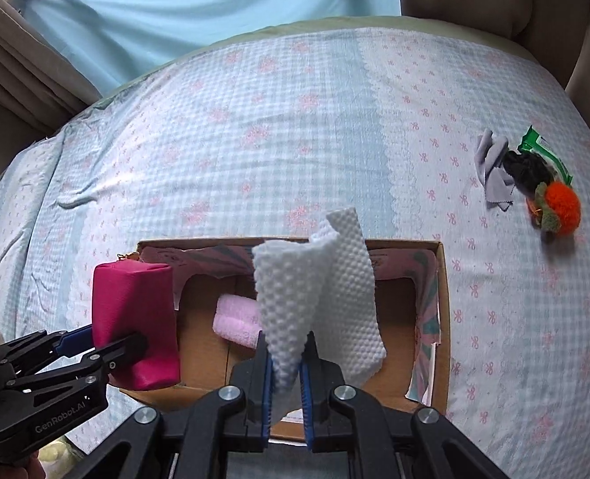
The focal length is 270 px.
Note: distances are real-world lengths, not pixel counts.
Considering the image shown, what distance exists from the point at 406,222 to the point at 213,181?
0.286 metres

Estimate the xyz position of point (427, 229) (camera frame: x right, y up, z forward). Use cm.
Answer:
(16.4, 1.6, 31.1)

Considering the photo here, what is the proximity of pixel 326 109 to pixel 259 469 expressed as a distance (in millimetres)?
528

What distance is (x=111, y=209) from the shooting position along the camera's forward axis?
1.504 feet

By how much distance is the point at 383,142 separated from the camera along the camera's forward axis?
1.200 ft

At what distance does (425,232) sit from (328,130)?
0.207 m

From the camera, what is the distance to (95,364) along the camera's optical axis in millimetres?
114

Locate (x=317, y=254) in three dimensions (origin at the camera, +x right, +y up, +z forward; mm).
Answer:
(8, -6, 102)

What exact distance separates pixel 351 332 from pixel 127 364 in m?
0.146

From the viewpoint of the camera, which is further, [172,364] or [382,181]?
[382,181]

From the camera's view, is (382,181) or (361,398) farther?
(382,181)

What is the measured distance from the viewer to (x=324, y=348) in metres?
0.118

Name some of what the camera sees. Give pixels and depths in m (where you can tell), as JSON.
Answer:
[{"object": "orange fuzzy ball", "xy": [560, 205]}, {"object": "white embossed paper towel", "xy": [309, 305], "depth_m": 0.100}, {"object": "green wrapper", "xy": [541, 144]}, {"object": "rolled pink towel", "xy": [234, 318], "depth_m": 0.275}, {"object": "grey cloth", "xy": [490, 168], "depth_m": 0.303}]

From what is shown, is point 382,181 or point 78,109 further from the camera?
point 78,109

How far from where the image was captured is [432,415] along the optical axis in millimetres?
58

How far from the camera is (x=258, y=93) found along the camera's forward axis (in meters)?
0.462

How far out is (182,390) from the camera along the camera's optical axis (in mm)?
264

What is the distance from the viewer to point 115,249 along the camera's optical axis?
417mm
